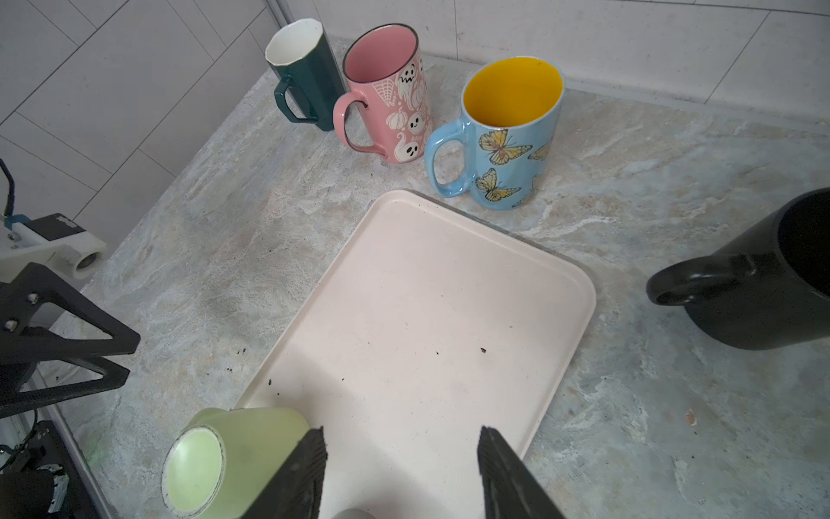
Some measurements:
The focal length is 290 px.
If a cloth is pulled across the picture starting from the left edge, which gets covered first: the blue mug at 511,98 or the dark green mug at 304,71? Answer: The dark green mug
Looking from the camera, where would a wedge on the blue mug at 511,98 stop it from drifting sideways into the dark green mug at 304,71, right or left? Answer: Left
